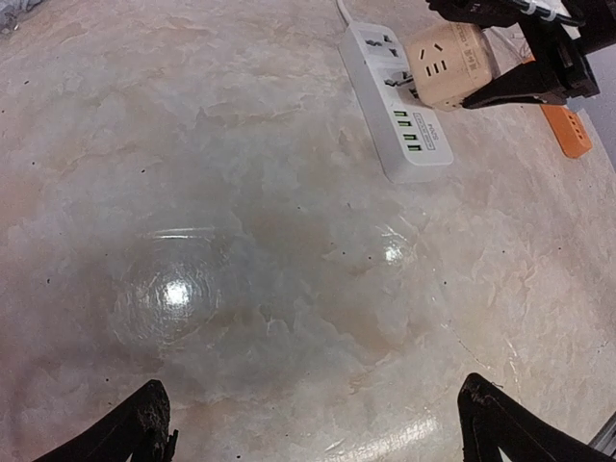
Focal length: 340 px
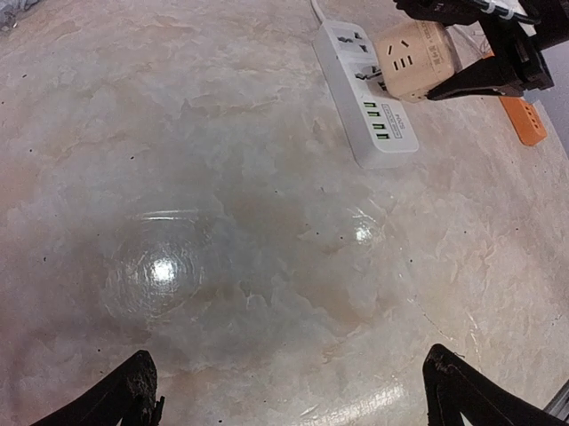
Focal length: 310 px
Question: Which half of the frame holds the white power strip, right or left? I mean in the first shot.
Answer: right

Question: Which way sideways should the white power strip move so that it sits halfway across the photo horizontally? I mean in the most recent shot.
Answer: left

